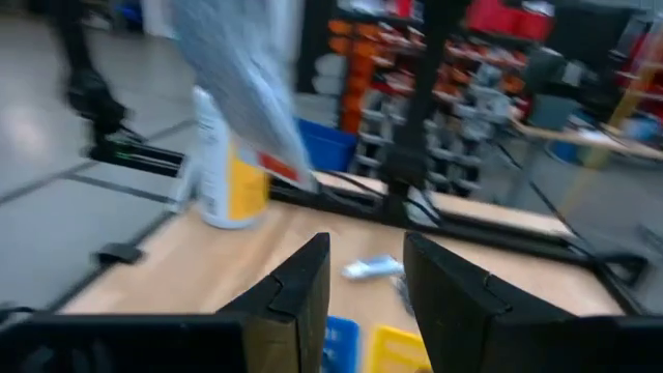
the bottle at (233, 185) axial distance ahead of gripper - 0.381 meters
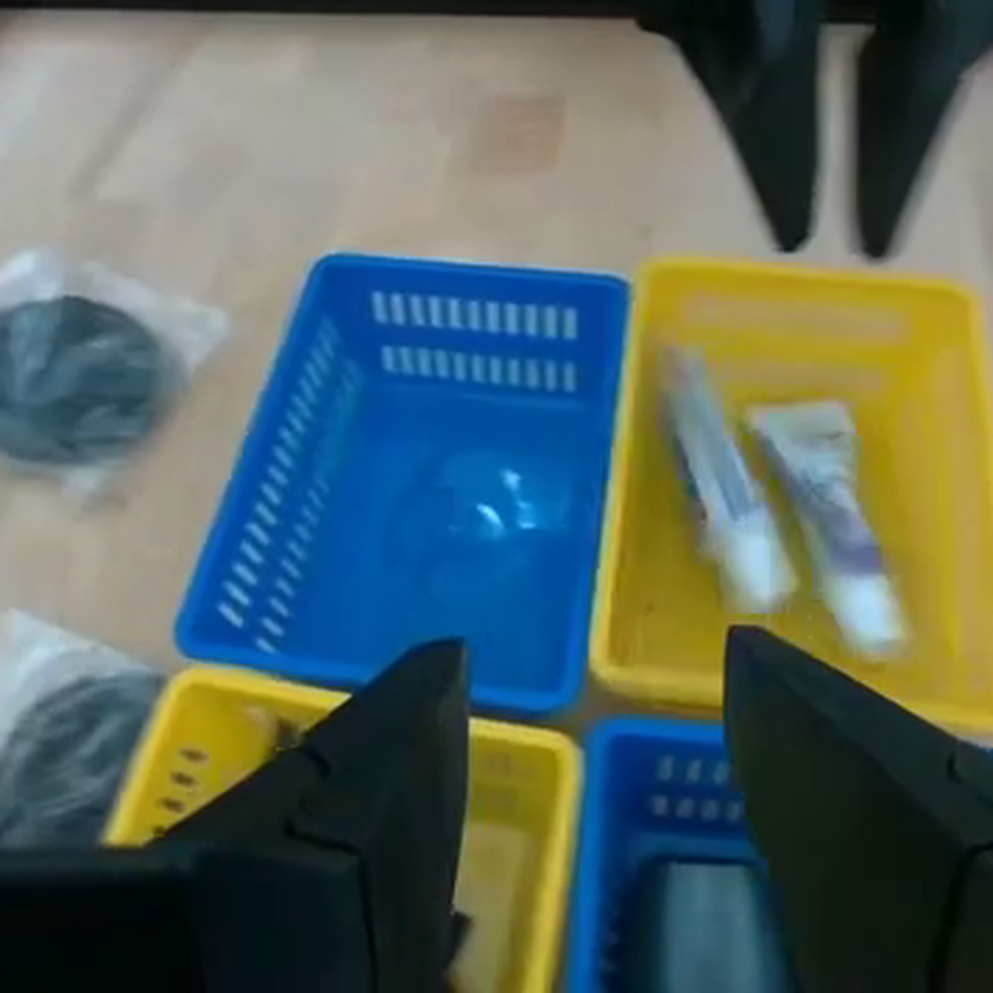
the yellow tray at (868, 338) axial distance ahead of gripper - 0.216 meters
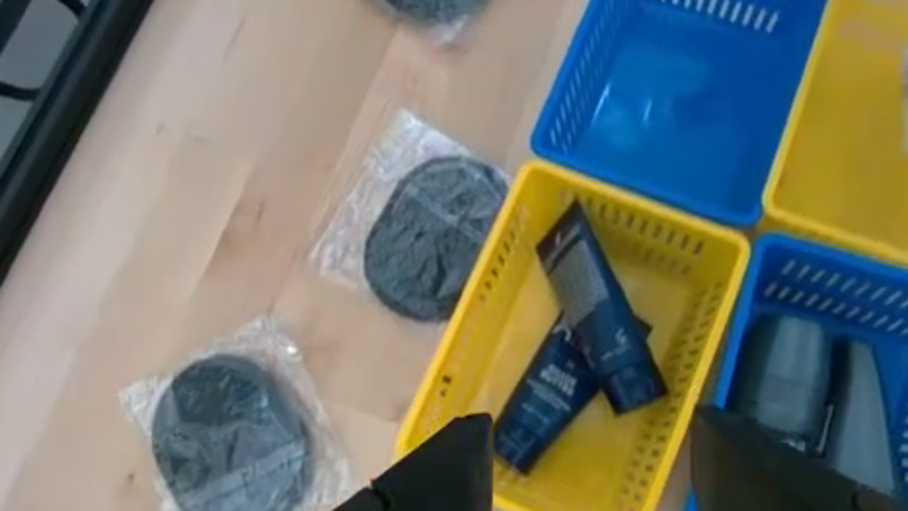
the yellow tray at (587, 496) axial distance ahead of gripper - 0.166 meters
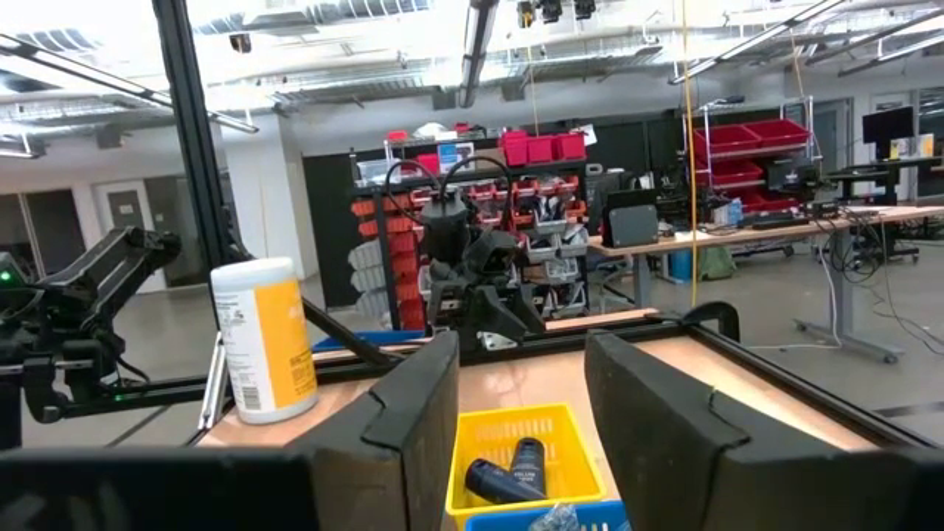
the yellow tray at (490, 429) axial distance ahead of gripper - 0.285 meters
